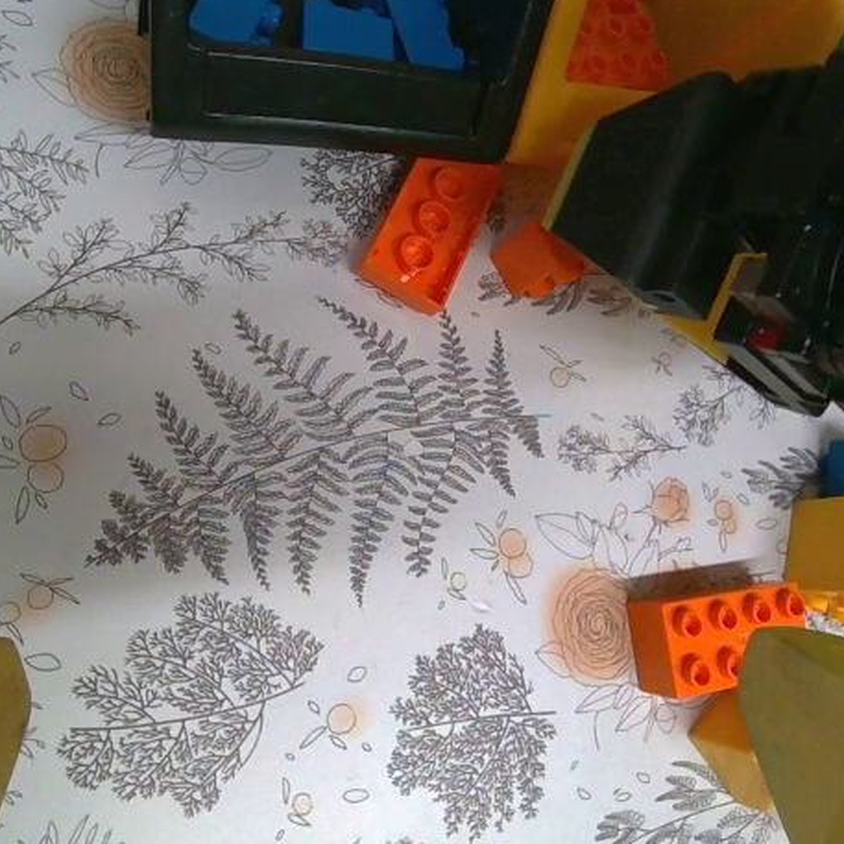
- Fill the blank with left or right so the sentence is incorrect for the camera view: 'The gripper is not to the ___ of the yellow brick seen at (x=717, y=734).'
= left
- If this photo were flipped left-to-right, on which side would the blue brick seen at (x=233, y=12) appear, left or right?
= right
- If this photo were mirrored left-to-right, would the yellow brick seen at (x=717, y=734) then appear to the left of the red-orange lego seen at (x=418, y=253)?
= yes
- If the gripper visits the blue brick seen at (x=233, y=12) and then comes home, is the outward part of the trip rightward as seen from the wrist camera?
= no
